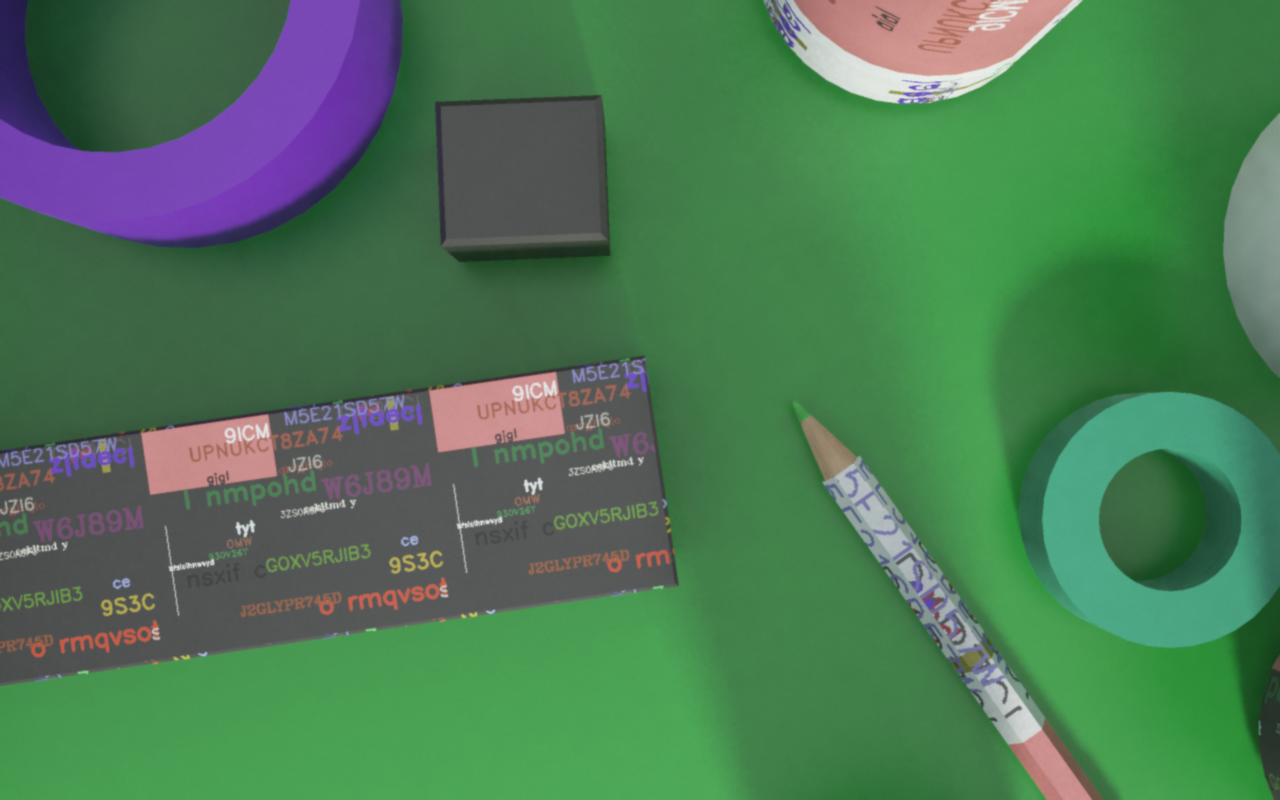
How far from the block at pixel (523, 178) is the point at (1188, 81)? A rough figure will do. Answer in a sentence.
The distance of the point at (1188, 81) from the block at pixel (523, 178) is about 162 millimeters.
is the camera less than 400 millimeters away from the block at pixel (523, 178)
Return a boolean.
true
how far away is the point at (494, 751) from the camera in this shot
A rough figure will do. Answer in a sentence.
The point at (494, 751) appears at a camera distance of 327 millimeters.
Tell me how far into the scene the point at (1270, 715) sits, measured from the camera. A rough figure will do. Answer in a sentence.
The z-distance from the camera to the point at (1270, 715) is 316 millimeters.
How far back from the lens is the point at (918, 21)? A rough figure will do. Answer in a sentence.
The point at (918, 21) is at a depth of 259 millimeters.
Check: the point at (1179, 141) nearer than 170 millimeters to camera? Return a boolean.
false
